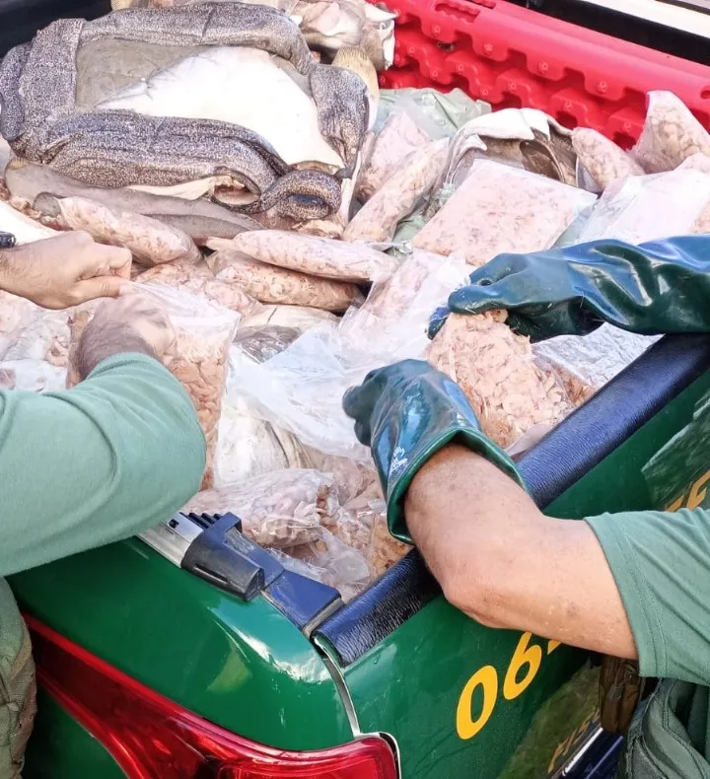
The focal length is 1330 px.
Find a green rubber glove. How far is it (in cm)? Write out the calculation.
Location: (414, 427)
Opposite edges: (381, 368), (410, 541)
Size in the image = √((410 − 381)² + (541 − 368)²) = 175 px
Real size ≈ 19.9 cm
Depth = focal length × real size ÷ size in the image = 1330 × 19.9 ÷ 175 = 151.2 cm
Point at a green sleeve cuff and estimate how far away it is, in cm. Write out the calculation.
Location: (632, 593)
Opposite edges: (604, 514), (662, 675)
Size in the image = √((662 − 604)² + (675 − 514)²) = 171 px
Real size ≈ 16.6 cm
Depth = focal length × real size ÷ size in the image = 1330 × 16.6 ÷ 171 = 129.1 cm
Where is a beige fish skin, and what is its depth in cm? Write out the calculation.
Location: (127, 201)
Opposite edges: (5, 174), (257, 229)
Size in the image = √((257 − 5)² + (229 − 174)²) = 258 px
Real size ≈ 50.8 cm
Depth = focal length × real size ÷ size in the image = 1330 × 50.8 ÷ 258 = 261.9 cm
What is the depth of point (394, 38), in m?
3.36
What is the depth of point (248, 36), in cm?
279.8
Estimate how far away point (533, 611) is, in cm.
130.1
